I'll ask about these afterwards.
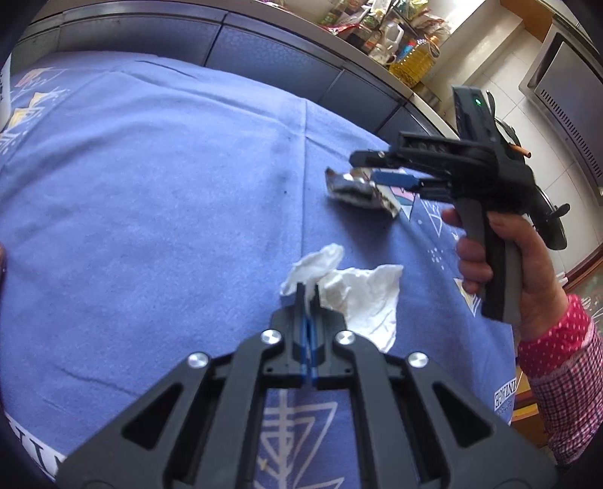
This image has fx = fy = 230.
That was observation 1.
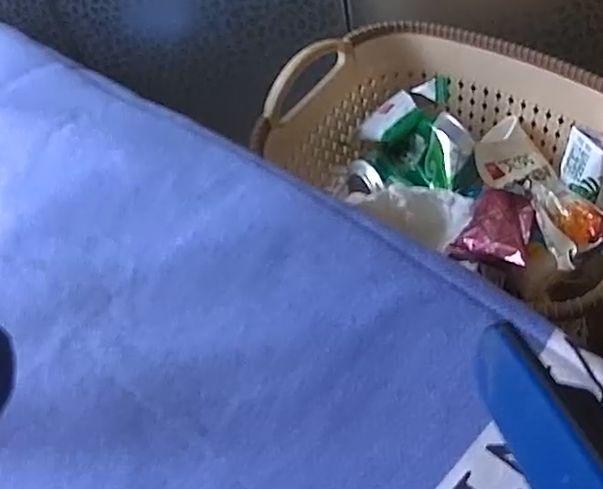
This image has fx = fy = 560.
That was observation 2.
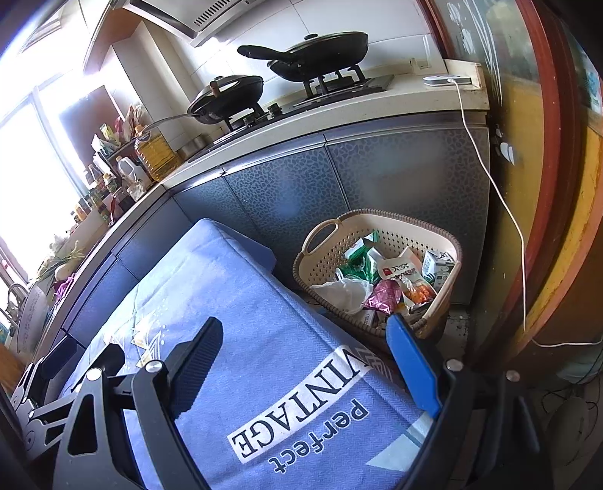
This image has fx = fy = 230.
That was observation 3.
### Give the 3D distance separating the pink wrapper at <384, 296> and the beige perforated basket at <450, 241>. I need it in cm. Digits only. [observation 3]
15.1

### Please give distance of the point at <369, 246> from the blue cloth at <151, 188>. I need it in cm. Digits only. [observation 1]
18.1

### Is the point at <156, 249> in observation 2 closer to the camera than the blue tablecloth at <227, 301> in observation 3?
Yes

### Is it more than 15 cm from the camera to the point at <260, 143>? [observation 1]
Yes

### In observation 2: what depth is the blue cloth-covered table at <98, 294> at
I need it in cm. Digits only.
21.3

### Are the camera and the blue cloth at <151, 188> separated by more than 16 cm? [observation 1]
No

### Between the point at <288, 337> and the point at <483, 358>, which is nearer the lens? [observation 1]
point at <288, 337>

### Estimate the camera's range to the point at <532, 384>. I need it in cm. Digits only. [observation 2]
9.3

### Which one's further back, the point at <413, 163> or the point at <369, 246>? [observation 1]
point at <369, 246>

